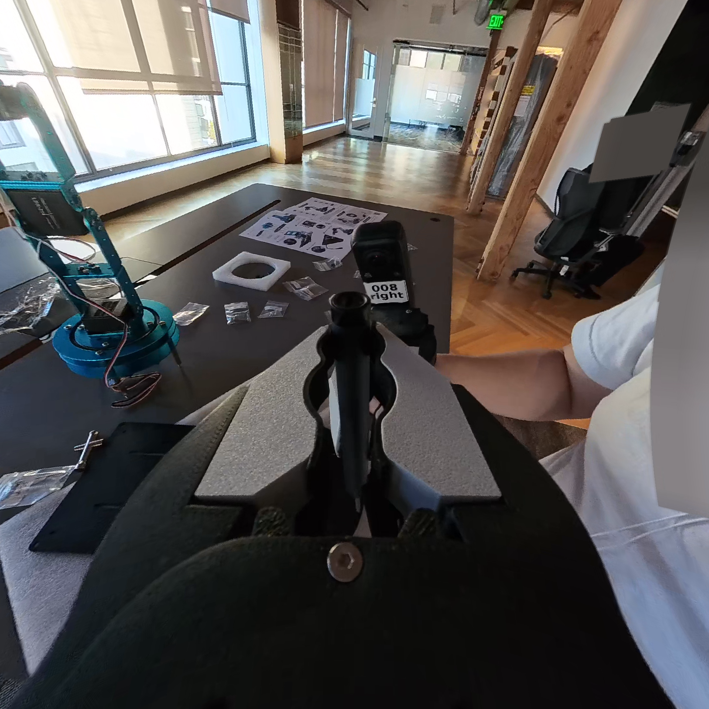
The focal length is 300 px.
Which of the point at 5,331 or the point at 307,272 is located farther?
the point at 307,272

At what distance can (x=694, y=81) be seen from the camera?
11.020 ft

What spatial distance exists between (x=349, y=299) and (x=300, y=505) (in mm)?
78

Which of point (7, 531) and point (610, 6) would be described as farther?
point (610, 6)

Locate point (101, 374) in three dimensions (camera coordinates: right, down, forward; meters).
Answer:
(-0.284, 0.022, 0.334)

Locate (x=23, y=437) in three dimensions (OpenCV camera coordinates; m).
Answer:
(-0.361, 0.091, 0.325)

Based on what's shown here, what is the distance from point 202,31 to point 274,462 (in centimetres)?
635.1

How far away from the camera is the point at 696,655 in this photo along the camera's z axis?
169mm

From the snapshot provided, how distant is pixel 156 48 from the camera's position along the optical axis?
361.0 centimetres

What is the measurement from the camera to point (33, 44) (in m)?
2.613

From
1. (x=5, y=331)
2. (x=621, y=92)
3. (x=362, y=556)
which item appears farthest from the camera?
(x=621, y=92)

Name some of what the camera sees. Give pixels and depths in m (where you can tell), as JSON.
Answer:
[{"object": "black plate", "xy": [115, 479], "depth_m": 0.295}, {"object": "dark table", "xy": [230, 356], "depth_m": 0.445}, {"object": "blue robot-arm kit", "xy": [115, 341], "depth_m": 0.343}, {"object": "white foam ring", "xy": [251, 270]}, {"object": "small cross wrench", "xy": [89, 445], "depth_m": 0.317}, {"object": "printed sheet", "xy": [314, 226], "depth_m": 0.823}]

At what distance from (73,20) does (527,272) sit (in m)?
5.041

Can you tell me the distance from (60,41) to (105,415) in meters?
4.563

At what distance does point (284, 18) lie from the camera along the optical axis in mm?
4840

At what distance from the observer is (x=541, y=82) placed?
15.098 ft

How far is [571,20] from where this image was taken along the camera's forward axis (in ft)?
16.307

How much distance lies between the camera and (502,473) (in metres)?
0.068
